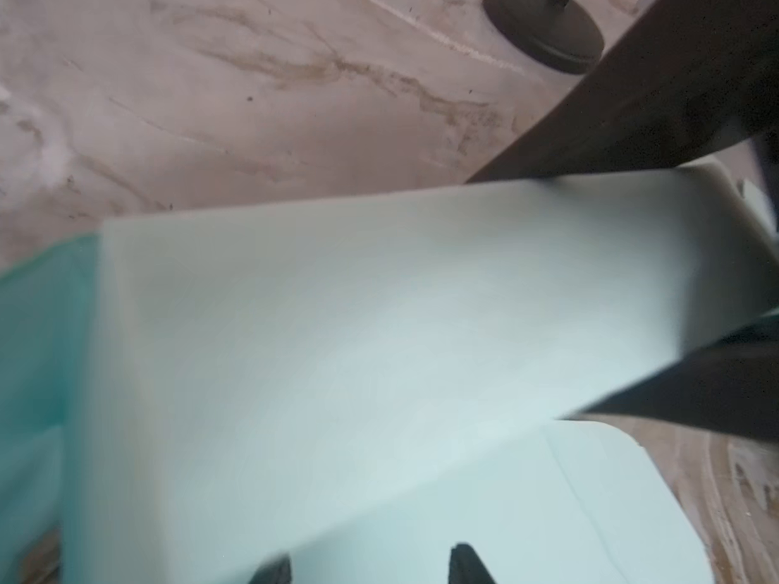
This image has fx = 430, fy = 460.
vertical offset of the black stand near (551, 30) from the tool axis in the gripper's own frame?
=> 13.9 centimeters up.
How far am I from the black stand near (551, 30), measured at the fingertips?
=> 41.4 centimeters.
